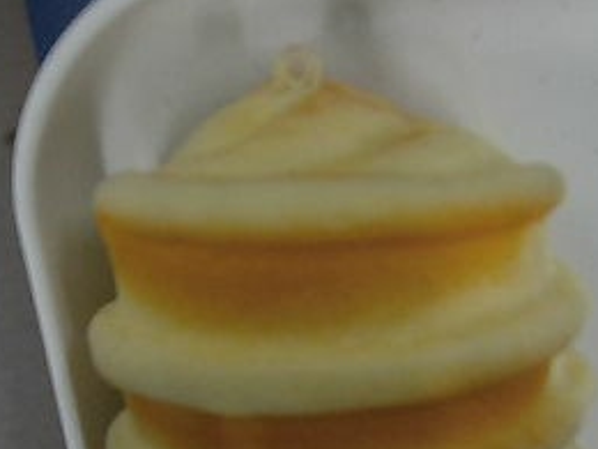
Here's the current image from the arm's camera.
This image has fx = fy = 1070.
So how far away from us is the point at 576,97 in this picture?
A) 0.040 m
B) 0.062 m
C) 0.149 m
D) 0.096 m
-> C) 0.149 m
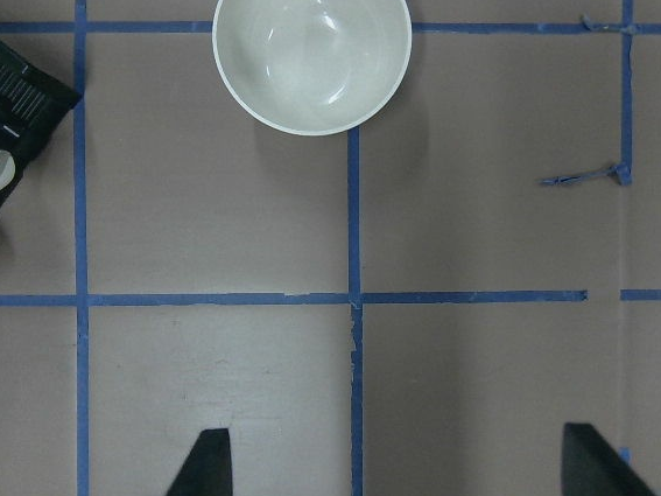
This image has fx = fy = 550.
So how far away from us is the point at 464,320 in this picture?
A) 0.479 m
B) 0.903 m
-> A) 0.479 m
